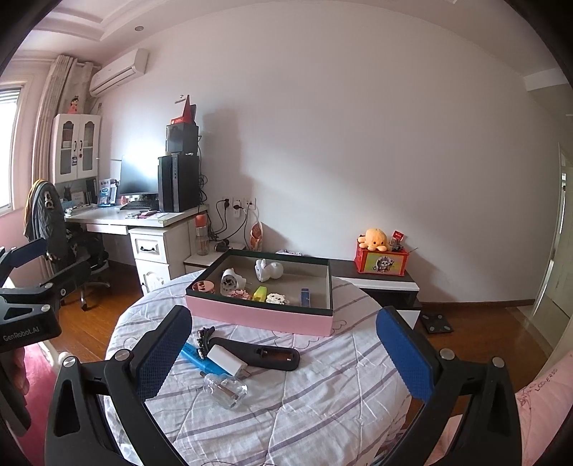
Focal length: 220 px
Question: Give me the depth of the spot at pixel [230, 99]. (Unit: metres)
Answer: 1.320

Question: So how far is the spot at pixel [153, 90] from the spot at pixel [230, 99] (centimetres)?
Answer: 83.5

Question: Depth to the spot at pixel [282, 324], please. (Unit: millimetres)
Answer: 375

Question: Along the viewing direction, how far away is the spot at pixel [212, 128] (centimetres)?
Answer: 140.2

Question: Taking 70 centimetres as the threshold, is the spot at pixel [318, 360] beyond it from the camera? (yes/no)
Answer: no

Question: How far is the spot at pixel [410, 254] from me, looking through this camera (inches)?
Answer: 56.9

